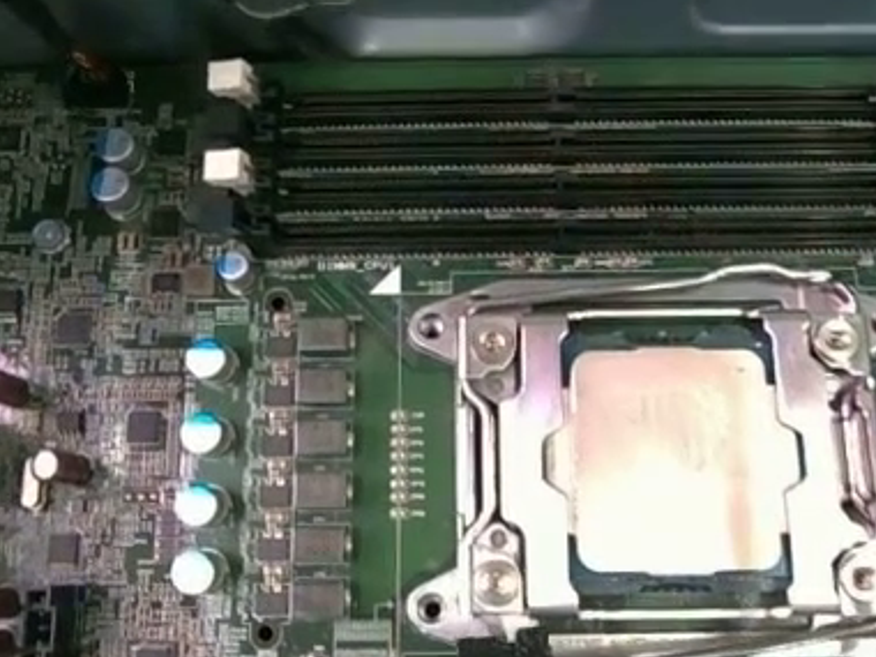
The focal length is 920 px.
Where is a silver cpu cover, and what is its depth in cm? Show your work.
Position in the image: (711, 466)
Endpoints: (670, 280), (674, 628)
Span in pixels = √((674 − 670)² + (628 − 280)²) = 348 px
Real span ≈ 6.9 cm
Distance from the camera = focal length × real span ÷ span in pixels = 920 × 6.9 ÷ 348 = 18.2 cm
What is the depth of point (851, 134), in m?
0.20
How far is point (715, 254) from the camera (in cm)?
19.3
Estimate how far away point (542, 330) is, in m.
0.18
